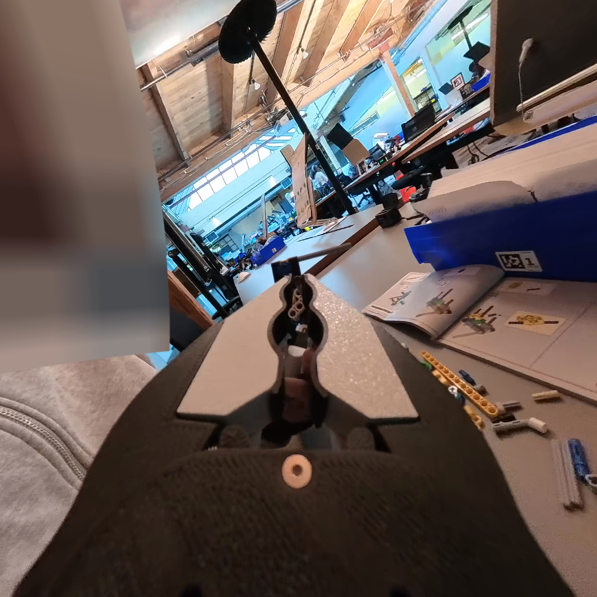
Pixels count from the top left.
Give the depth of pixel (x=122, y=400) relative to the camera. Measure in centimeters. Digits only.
24.6
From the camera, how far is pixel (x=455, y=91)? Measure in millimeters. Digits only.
4704
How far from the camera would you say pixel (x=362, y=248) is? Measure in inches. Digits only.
33.1
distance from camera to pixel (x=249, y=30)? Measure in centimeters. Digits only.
147.5
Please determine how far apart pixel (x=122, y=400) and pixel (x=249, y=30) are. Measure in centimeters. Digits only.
208.3
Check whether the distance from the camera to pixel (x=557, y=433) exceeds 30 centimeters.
No.
